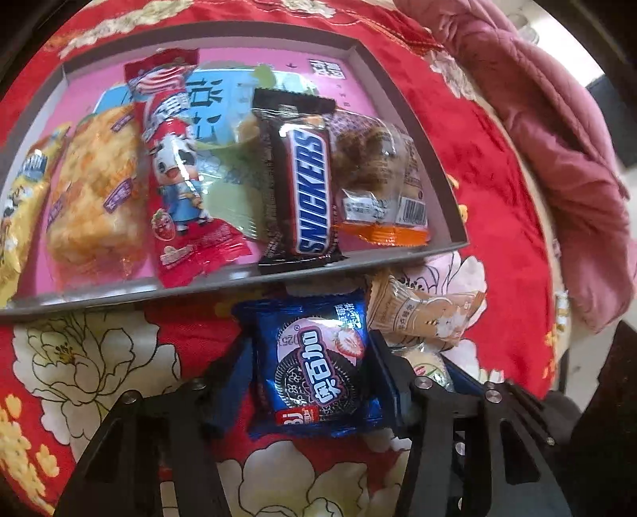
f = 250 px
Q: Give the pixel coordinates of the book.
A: I don't see the book anywhere in the frame.
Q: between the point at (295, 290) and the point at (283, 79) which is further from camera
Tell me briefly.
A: The point at (283, 79), by depth.
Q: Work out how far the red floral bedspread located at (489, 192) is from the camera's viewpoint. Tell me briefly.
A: 21.9 cm or so.
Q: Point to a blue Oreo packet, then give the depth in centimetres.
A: (316, 360), 10.0 cm
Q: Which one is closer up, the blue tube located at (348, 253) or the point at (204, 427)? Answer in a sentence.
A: I can't spot any blue tube.
